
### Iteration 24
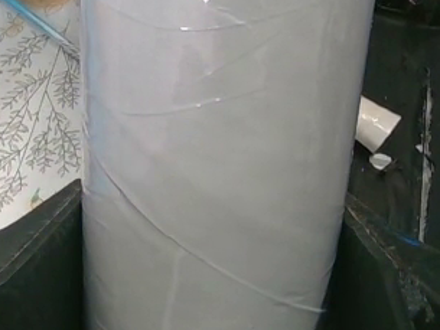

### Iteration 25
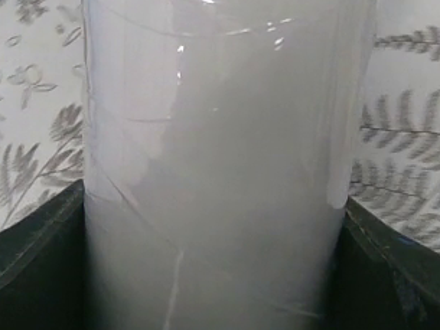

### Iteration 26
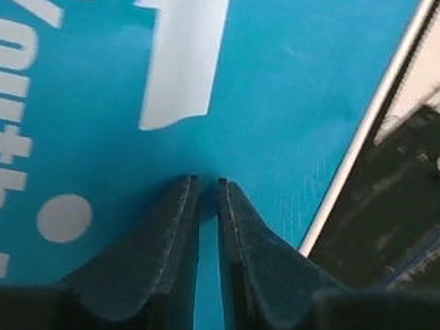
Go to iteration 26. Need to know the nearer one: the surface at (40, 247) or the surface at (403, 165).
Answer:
It's the surface at (40, 247).
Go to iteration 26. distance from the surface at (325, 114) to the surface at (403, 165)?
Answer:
It comes to 2.6 inches.
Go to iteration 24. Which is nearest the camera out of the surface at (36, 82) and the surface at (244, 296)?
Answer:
The surface at (244, 296) is closer.
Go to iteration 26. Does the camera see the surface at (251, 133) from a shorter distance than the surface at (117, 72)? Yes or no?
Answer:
no
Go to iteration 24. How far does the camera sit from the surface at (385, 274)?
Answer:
I'd say 3.7 inches.
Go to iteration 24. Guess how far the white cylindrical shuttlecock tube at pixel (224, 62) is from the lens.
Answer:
3.4 inches, roughly.
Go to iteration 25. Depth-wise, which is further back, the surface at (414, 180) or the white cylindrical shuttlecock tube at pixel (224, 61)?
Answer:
My answer is the surface at (414, 180).
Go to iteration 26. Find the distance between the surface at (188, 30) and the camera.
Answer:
Its depth is about 5.4 inches.
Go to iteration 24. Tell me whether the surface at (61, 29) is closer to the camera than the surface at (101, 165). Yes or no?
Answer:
no
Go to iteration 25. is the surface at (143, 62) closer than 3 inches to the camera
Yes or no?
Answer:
no
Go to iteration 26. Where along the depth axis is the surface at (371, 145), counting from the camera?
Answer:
Roughly 8.1 inches from the viewpoint.
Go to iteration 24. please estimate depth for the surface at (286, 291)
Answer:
4.0 inches from the camera.
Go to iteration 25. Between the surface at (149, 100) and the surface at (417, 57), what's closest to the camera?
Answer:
It's the surface at (149, 100).
